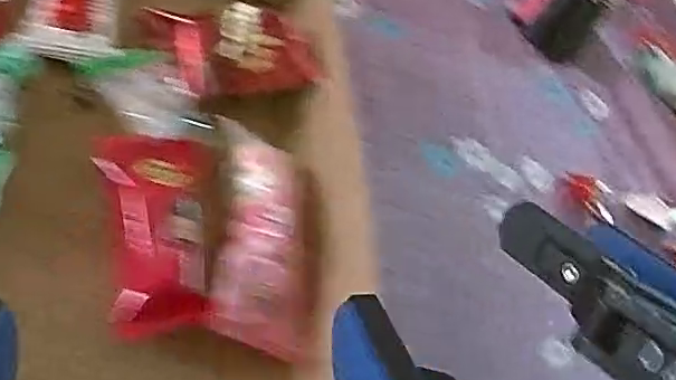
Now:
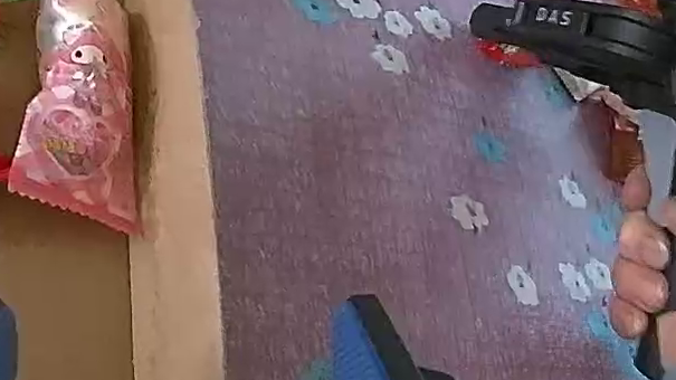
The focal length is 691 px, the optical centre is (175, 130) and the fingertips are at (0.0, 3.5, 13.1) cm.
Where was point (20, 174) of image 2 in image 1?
[219, 315]
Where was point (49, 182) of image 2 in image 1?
[243, 323]
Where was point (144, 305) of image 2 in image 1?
out of view
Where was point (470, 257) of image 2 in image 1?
out of view
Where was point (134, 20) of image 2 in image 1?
[304, 175]
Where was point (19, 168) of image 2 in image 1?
[218, 308]
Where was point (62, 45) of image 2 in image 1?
[255, 199]
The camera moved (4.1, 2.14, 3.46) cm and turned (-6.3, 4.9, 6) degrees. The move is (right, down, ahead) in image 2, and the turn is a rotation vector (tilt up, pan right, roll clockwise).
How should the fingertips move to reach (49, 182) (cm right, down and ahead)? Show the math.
Match in image 1: (243, 323)
Lens distortion: small
Without the rotation = (243, 323) rotated by (6.3, -4.9, -6) degrees = (198, 238)
Parallax in x = 198 - 49 = 149 px
Pixels from centre = 198 - 175 = 23 px
Depth = (focal length * move right - pixels from centre * move ahead) / parallax = (691 * 4.1 - 23 * 3.46) / 149 = (2833.1 - 79.58) / 149 = 2753.52 / 149 = 18.5 cm
Right of the camera = (x - centre x) * depth / focal length = (49 - 175) * 18.5 / 691 = -3.4 cm
Down from the camera = (y - centre y) * depth / focal length = (182 - 130) * 18.5 / 691 = 1.4 cm
From the fingertips = (right, down, depth) - fingertips = (-3.4, 1.4, 18.5) - (0.0, 3.5, 13.1) = (-3.4, -2.1, 5.4) cm
Between the fingers? no
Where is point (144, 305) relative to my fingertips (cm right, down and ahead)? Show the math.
Match in image 1: out of view, so can't triangulate
Depth ~ 17.9 cm
Right of the camera = (x - centre x) * depth / focal length = (144 - 175) * 17.9 / 691 = -0.8 cm
Down from the camera = (y - centre y) * depth / focal length = (305 - 130) * 17.9 / 691 = 4.5 cm
From the fingertips = (right, down, depth) - fingertips = (-0.8, 4.5, 17.9) - (0.0, 3.5, 13.1) = (-0.8, 1.0, 4.8) cm
Between the fingers? no
